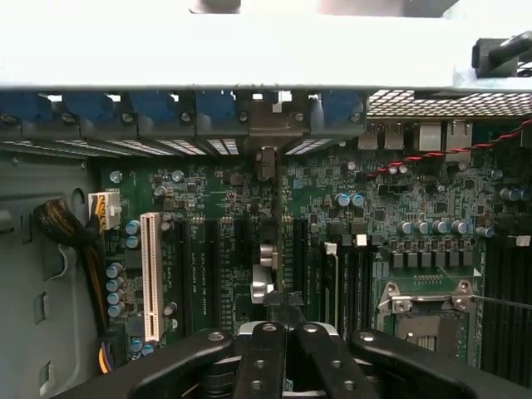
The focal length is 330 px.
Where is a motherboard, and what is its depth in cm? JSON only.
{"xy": [379, 249], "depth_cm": 23.5}
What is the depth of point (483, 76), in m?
0.080
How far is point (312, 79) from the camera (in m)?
0.077
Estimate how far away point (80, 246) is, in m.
0.168
